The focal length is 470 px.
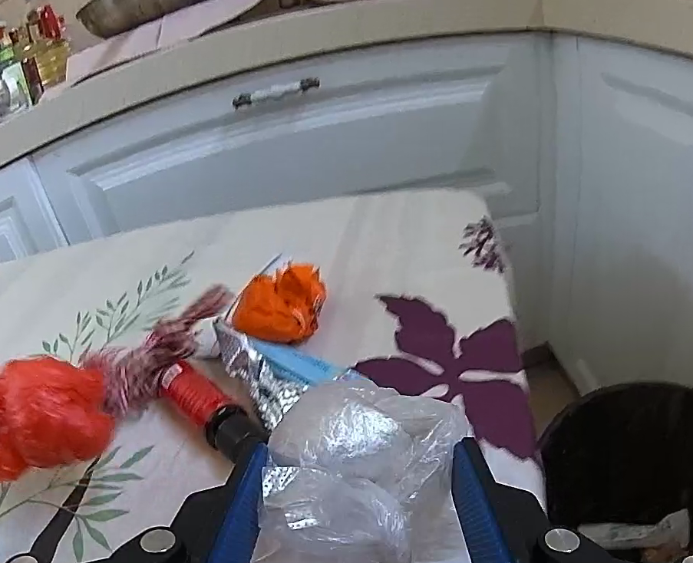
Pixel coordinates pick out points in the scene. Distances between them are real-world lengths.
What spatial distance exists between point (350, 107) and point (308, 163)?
10.2cm

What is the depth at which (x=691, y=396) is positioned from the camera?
36.6 centimetres

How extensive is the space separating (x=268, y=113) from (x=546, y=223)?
50.6cm

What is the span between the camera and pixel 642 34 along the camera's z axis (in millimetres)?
393

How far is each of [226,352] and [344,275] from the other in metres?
0.108

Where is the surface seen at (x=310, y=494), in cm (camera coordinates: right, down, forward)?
(-0.9, 5.0, 10.3)

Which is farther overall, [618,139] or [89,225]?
[89,225]

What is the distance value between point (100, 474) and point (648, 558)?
49.5cm

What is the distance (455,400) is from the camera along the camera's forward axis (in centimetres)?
20.3

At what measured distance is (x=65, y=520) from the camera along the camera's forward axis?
17.8 cm

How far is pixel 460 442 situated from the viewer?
0.363 feet

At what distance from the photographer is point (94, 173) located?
0.636m

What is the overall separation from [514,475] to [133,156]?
0.659m

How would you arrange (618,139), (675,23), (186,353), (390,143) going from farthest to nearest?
(390,143) > (618,139) > (675,23) > (186,353)

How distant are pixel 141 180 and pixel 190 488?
0.576 m

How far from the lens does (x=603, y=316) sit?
682mm

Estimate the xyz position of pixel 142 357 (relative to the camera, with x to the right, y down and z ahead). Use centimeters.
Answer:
(-10.9, 3.8, 23.4)

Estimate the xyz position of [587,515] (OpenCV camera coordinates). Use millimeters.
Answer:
(258, 245, 412)

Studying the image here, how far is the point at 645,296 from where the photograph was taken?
55.0cm

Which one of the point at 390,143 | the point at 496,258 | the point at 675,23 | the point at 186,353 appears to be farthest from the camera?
the point at 390,143

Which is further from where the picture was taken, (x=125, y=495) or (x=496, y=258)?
(x=496, y=258)

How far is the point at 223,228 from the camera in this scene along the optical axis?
0.428 meters

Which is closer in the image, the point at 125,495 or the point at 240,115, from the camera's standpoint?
the point at 125,495
